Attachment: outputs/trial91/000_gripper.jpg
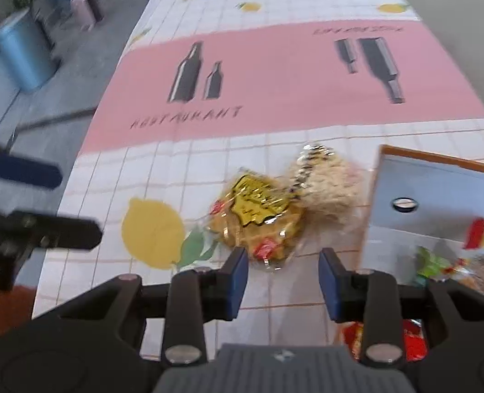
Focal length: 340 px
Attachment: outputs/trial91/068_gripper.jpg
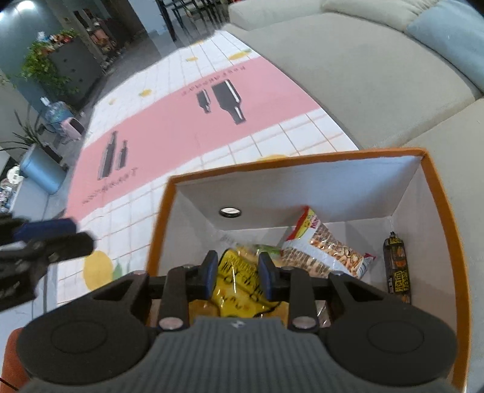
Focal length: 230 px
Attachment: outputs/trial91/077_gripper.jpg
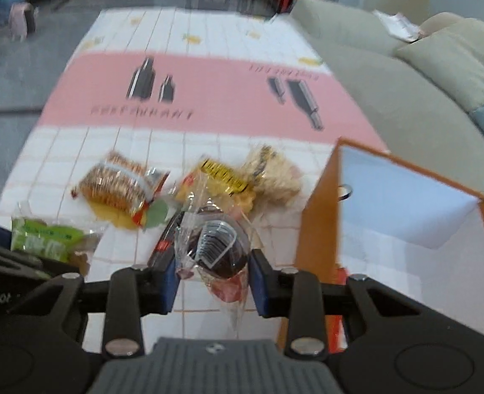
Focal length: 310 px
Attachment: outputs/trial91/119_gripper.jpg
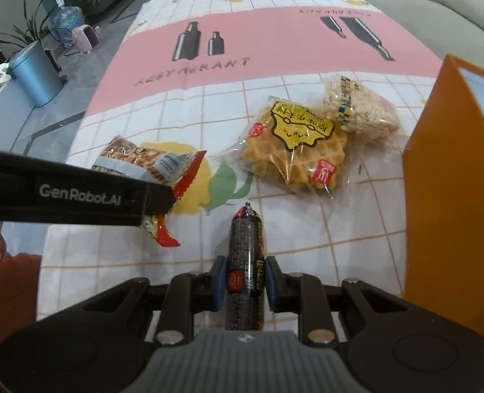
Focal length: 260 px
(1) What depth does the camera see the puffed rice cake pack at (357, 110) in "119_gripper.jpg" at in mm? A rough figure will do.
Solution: 192 mm.
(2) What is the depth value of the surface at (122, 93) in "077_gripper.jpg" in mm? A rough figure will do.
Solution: 490 mm.
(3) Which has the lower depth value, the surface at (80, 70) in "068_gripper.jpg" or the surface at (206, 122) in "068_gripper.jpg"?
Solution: The surface at (206, 122) in "068_gripper.jpg".
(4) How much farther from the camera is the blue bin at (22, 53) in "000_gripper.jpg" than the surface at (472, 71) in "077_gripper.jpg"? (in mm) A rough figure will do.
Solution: 615 mm.
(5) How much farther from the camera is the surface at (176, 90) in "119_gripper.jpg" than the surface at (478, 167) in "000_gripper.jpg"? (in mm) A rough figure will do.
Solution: 99 mm.
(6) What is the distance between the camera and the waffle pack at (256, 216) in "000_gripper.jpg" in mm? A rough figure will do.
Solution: 311 mm.
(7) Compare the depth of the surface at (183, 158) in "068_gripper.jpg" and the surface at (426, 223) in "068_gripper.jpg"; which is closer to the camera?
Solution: The surface at (426, 223) in "068_gripper.jpg".
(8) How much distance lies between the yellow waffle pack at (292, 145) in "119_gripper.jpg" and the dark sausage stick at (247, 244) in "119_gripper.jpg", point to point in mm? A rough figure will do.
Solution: 94 mm.
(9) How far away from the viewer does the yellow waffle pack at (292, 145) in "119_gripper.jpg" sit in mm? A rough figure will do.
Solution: 192 mm.
